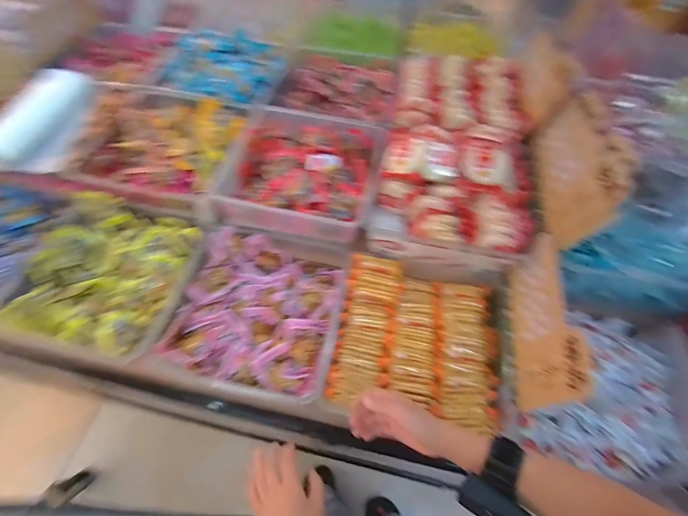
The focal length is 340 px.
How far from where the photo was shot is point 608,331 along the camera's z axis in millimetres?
666

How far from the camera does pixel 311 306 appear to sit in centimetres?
63.7

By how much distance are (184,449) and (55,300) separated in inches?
48.73

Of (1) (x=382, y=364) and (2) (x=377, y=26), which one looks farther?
(2) (x=377, y=26)

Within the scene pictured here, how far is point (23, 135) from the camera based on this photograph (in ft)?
2.147

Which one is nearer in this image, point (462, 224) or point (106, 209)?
point (462, 224)

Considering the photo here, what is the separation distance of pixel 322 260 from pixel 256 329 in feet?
0.637

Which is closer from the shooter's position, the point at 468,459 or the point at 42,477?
the point at 468,459

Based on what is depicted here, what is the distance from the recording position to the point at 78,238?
26.95 inches

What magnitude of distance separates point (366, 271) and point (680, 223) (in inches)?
19.60

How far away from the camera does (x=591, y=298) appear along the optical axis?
0.659m

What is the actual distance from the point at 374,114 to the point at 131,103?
0.577 metres

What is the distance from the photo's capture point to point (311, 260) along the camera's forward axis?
716 mm

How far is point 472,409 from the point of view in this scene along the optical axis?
0.556 m

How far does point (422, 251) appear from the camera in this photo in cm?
63.1

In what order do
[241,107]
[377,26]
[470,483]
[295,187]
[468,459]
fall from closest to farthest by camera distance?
[470,483] < [468,459] < [295,187] < [241,107] < [377,26]

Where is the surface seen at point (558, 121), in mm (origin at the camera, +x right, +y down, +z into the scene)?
(404, -258, 661)

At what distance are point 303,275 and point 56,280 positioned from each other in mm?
470

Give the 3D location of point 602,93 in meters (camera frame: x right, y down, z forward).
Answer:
(0.577, -0.367, 0.788)

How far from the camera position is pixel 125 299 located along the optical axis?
2.033ft

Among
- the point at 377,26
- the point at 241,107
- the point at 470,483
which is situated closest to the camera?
the point at 470,483

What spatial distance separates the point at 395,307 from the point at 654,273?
0.413 metres

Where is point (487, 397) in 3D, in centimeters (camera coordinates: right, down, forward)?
(23.8, 23.3, 56.9)
